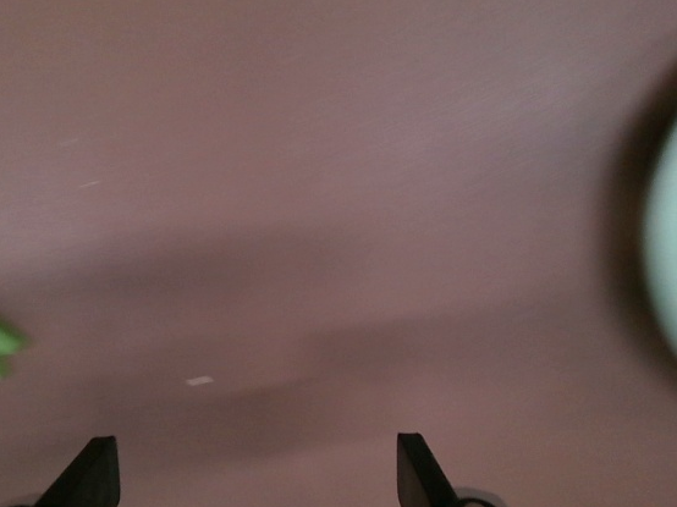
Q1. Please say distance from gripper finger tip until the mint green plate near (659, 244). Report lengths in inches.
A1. 7.6 inches

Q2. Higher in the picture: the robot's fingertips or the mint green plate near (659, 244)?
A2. the mint green plate near (659, 244)

